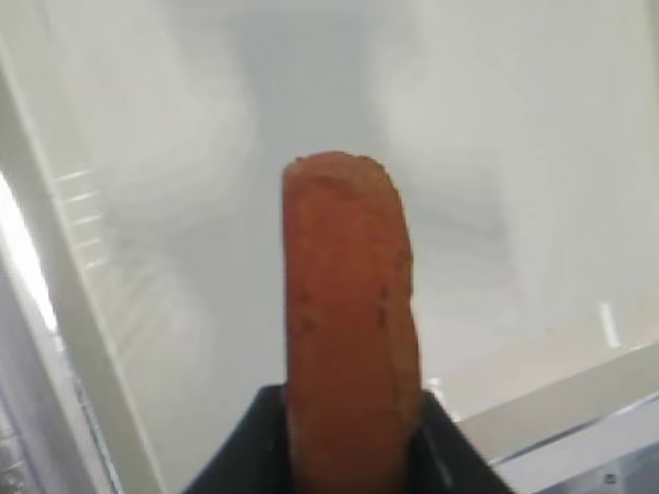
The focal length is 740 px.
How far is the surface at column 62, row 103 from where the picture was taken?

About 249 millimeters from the camera.

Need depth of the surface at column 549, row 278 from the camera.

I'd say 296 millimeters.

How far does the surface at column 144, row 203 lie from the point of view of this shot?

Roughly 261 millimeters.

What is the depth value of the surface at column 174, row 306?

About 270 millimeters from the camera.

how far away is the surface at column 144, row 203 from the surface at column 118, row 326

Around 45 millimeters, point to point.

